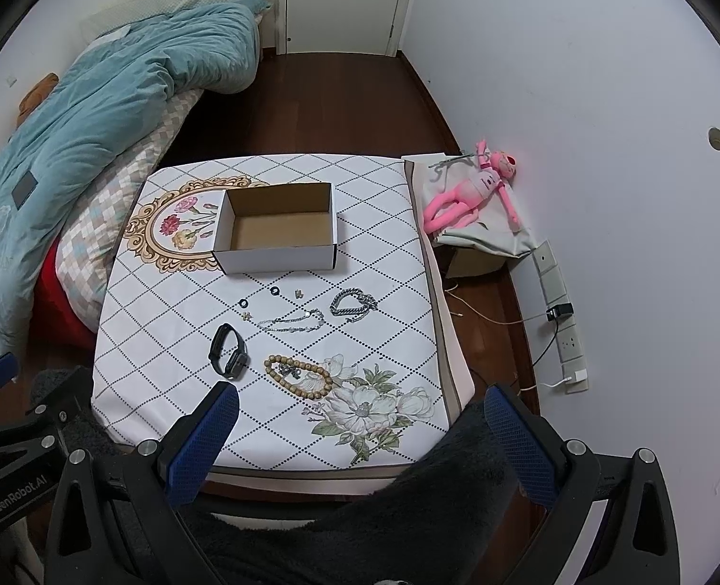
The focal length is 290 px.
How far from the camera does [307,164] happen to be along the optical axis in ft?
1.767

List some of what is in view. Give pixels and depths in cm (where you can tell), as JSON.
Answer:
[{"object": "wooden bead bracelet", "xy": [300, 377]}, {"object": "empty white cardboard box", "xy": [274, 258], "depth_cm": 40.1}, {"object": "black watch", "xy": [227, 353], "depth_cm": 38.0}, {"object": "thick silver bracelet", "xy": [353, 304]}, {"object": "thin silver chain", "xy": [293, 323]}, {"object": "pink plush toy", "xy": [474, 191], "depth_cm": 84.2}]

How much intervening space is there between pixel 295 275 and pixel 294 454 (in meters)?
0.260

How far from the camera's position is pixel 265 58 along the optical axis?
5.258ft

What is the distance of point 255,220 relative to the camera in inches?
18.50

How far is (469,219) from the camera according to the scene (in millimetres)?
842

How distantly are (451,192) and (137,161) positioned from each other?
911mm

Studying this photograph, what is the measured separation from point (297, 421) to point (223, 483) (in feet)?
0.539

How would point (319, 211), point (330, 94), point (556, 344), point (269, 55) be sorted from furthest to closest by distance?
point (269, 55)
point (330, 94)
point (556, 344)
point (319, 211)

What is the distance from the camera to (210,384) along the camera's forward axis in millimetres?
358

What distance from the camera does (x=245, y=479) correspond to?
1.071 feet

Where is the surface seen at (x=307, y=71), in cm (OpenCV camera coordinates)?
(-34.7, -147.0, 152.1)

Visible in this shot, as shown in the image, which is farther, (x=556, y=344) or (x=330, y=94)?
(x=330, y=94)

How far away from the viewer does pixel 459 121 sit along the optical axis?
112.4cm

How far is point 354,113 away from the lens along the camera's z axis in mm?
1332

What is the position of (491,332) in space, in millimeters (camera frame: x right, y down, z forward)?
(441, 132, 913)

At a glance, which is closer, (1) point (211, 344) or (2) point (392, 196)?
(1) point (211, 344)

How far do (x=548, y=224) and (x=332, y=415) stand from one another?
2.494ft
